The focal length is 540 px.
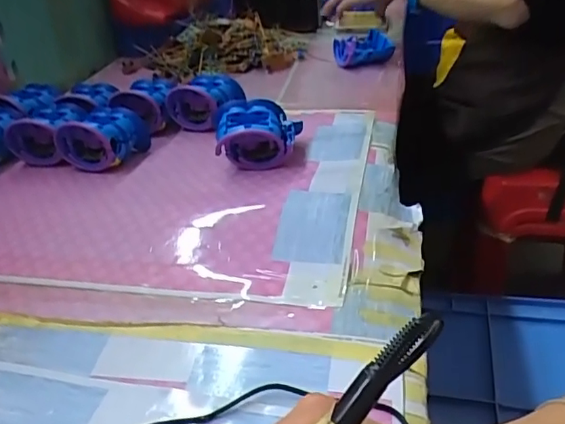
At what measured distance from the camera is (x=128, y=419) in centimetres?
39.6

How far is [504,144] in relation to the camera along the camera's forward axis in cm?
106.9

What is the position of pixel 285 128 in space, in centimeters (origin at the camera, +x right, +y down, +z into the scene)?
(0.4, -10.3, 66.6)

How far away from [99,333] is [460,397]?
0.545 m

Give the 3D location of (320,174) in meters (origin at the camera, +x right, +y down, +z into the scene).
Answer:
(0.046, -0.046, 0.659)

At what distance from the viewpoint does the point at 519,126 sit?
1047 millimetres

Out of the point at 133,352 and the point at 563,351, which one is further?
the point at 563,351

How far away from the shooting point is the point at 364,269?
0.508 metres

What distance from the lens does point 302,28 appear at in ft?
3.872

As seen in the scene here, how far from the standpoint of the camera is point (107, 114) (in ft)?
2.342

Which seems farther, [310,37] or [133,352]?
[310,37]

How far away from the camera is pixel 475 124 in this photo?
104.7cm

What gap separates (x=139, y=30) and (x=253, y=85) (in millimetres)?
241

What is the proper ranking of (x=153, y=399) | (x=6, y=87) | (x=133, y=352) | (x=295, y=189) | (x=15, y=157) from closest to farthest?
(x=153, y=399), (x=133, y=352), (x=295, y=189), (x=15, y=157), (x=6, y=87)

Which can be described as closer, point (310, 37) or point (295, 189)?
point (295, 189)

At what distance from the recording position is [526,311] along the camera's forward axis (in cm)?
92.0

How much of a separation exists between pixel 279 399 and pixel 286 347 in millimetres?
53

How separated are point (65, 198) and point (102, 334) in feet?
0.767

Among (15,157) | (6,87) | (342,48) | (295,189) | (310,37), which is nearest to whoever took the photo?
(295,189)

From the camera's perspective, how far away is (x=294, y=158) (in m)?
0.666

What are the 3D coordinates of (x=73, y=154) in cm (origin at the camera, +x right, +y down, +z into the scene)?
(-27.1, -7.5, 70.2)

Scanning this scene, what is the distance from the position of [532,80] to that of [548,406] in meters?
0.824

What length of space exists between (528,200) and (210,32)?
2.311 feet
